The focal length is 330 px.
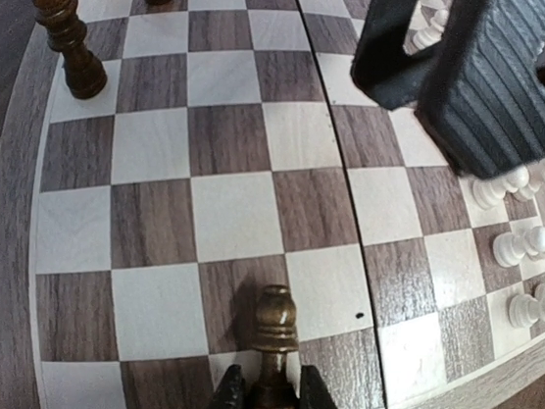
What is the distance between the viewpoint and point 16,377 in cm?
8.0

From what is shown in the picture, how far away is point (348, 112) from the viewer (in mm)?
136

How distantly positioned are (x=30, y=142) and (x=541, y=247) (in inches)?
8.45

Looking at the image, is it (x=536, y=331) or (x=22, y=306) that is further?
(x=536, y=331)

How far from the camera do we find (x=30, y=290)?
3.60 inches

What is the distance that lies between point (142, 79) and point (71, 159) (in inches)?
1.75

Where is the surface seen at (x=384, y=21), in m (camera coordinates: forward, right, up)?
(0.070, 0.028, 0.045)

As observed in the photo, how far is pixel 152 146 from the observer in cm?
11.6

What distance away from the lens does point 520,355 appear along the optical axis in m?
0.12

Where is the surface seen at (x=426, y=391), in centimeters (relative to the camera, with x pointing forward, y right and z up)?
(10.3, 6.0, -7.2)

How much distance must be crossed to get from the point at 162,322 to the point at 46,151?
0.08 meters

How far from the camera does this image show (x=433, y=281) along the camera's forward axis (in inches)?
4.66

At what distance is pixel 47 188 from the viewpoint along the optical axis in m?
0.10

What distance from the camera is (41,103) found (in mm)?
114

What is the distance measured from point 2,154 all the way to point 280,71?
0.413 ft

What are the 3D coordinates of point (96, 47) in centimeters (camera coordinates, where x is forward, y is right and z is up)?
(12.7, -8.2, 7.3)

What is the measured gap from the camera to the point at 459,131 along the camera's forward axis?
34mm

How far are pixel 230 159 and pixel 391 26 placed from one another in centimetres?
7.2

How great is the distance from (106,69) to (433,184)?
15.2 centimetres

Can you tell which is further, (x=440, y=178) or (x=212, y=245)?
(x=440, y=178)
